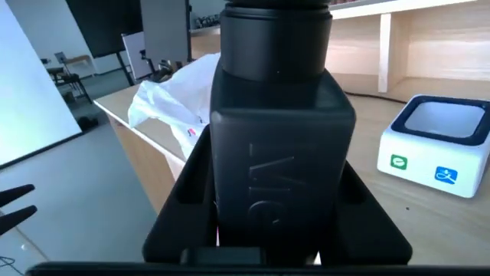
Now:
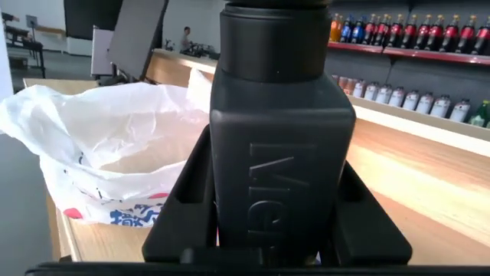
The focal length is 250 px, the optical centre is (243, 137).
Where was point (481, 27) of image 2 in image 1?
out of view
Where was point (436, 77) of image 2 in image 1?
out of view
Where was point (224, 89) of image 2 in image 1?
on the gripper
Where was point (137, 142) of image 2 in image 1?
hidden
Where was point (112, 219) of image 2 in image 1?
hidden
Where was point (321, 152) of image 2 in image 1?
on the gripper
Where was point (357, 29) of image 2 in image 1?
out of view
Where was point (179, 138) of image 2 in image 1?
hidden
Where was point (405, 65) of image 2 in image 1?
out of view
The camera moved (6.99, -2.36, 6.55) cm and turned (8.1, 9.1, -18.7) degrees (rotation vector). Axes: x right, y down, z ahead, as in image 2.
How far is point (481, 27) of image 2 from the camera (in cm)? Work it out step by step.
Same point in image 1: out of view, so can't triangulate
Depth by eye ≈ 146.6 cm
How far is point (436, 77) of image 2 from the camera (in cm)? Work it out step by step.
Same point in image 1: out of view, so can't triangulate
Depth by eye ≈ 165.4 cm
